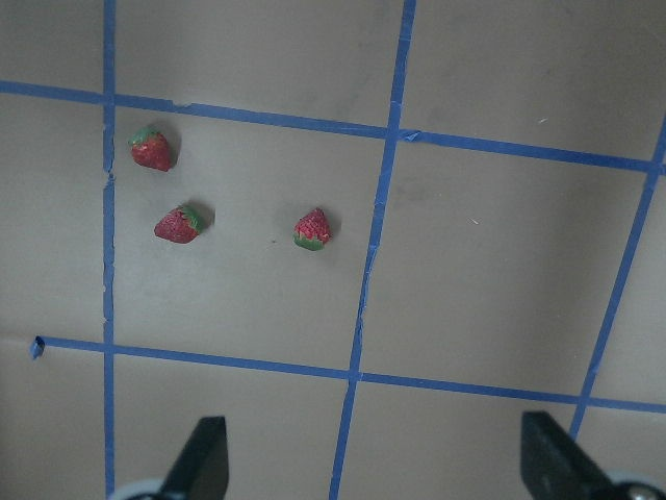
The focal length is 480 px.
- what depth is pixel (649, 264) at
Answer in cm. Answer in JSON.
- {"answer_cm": 44.5}
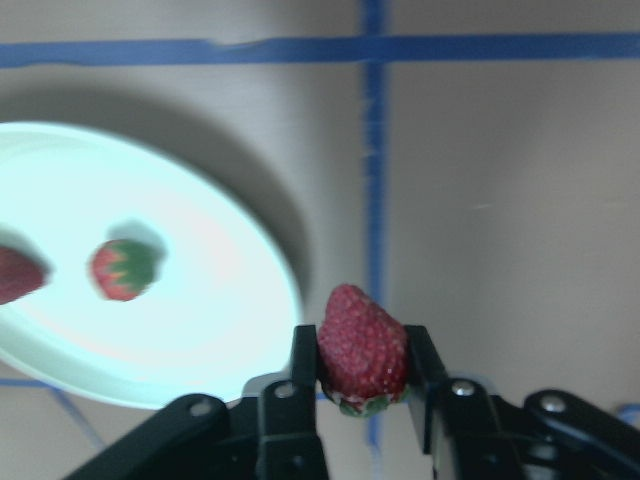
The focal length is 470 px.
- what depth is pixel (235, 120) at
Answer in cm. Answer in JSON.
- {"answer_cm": 19.8}
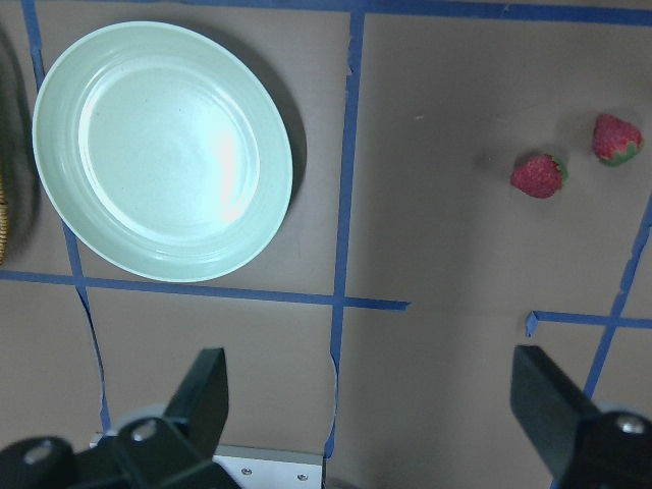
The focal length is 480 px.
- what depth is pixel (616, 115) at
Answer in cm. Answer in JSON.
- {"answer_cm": 34.1}
